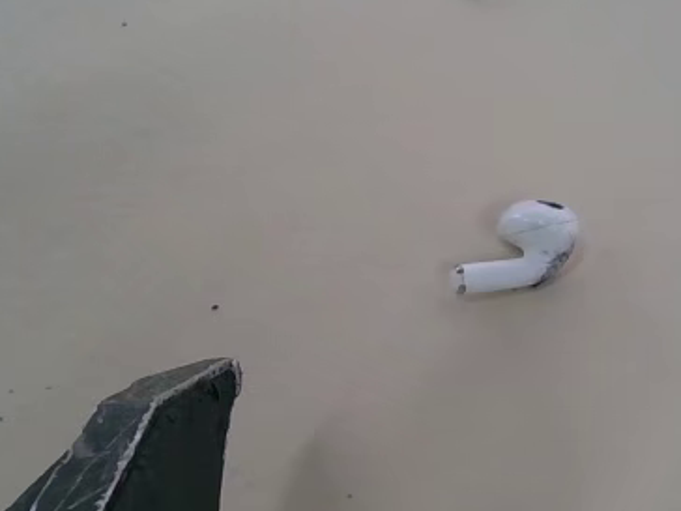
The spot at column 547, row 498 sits 11.1cm from the camera.
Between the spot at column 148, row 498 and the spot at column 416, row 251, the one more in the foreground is the spot at column 148, row 498.
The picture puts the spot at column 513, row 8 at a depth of 20.4cm.
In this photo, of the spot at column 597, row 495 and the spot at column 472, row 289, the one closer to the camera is the spot at column 597, row 495.
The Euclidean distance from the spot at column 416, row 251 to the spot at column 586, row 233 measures 3.6cm.
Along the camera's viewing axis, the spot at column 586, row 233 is 14.8cm out.
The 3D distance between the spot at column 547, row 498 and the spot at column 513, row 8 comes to 14.3cm.
